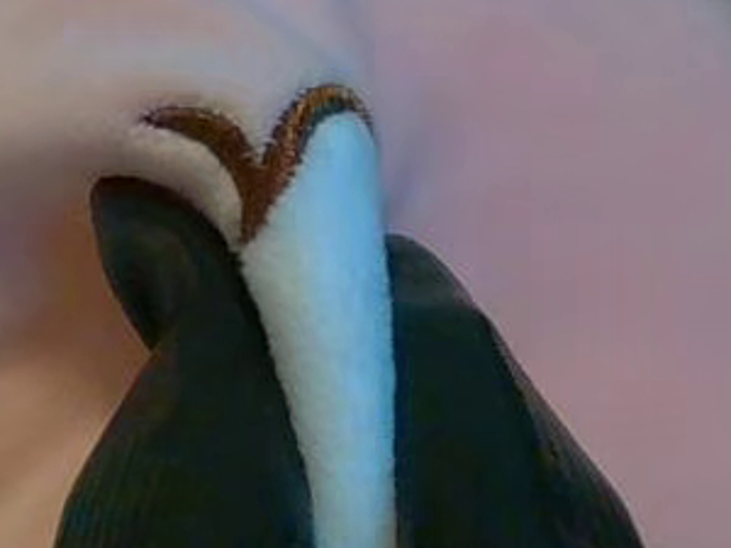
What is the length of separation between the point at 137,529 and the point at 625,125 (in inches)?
4.76

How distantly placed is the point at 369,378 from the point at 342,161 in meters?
0.018

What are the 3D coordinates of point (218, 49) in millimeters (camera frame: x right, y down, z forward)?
(-14, -21, 91)

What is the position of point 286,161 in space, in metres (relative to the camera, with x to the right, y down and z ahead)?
(-0.006, -0.008, 0.076)

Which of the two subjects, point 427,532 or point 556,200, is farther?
point 556,200

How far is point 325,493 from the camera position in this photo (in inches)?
2.54

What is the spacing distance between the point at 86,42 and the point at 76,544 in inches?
2.27

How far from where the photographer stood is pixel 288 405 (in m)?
0.067

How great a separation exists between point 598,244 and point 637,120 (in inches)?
1.20

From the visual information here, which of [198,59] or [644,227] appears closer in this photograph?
[198,59]

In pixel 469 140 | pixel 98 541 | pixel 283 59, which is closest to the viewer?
pixel 98 541

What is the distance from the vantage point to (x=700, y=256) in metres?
0.152

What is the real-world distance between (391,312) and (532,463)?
0.049 ft

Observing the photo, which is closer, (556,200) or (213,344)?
(213,344)

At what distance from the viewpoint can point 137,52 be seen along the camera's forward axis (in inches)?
3.72

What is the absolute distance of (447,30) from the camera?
5.92 inches

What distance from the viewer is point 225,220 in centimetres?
7.8

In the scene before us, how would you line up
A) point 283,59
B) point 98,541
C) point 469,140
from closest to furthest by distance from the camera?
point 98,541 < point 283,59 < point 469,140

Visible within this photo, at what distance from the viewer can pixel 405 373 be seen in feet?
0.230

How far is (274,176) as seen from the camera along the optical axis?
2.97 inches

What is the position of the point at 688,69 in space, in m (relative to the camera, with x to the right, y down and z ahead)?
(0.055, -0.035, 0.179)

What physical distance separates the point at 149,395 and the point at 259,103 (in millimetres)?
28

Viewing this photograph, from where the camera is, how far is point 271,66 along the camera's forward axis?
8.8 cm
